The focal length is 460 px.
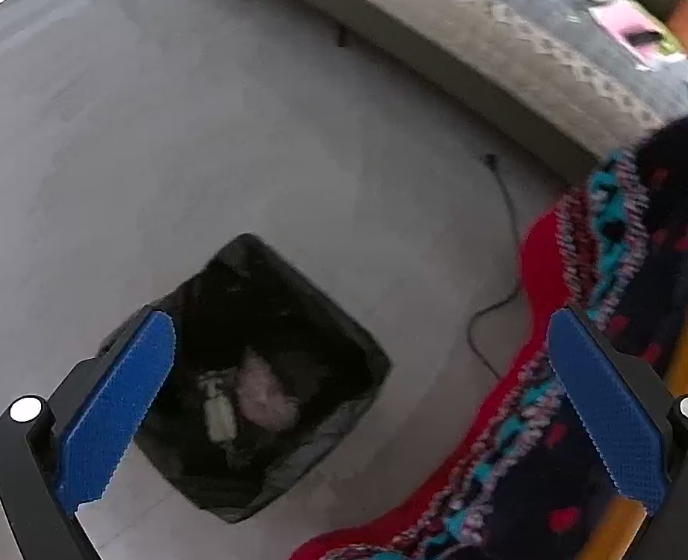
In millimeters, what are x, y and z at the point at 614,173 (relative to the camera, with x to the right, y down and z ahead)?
(410, -147, 601)

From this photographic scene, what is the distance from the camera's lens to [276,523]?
0.73 metres

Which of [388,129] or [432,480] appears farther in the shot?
[388,129]

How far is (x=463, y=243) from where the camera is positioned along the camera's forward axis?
1.01 m

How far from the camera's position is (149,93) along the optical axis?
1.11 meters

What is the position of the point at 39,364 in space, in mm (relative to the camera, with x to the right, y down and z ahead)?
(-611, 200, 784)

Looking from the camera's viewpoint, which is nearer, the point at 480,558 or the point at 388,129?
the point at 480,558

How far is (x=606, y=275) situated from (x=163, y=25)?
1406mm

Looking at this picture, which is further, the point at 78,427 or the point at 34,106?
the point at 34,106

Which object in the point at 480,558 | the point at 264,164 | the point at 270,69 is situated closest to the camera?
the point at 480,558

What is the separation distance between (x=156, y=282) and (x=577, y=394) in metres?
0.91

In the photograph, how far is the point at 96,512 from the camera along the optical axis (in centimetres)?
68.4

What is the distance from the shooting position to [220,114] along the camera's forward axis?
3.599 feet

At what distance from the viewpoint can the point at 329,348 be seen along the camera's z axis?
735mm

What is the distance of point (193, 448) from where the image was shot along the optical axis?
26.86 inches

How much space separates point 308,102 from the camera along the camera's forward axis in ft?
3.74

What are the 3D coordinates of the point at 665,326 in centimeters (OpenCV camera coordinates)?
(26.8, 5.2, 32.2)

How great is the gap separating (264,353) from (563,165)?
2.364 feet

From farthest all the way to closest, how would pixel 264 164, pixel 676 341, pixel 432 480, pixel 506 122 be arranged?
pixel 264 164 → pixel 506 122 → pixel 432 480 → pixel 676 341

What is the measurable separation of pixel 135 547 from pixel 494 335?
2.664ft

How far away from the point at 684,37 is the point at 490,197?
26.18 inches

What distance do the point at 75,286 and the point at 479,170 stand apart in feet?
3.23

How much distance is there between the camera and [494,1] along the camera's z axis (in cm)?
75.5
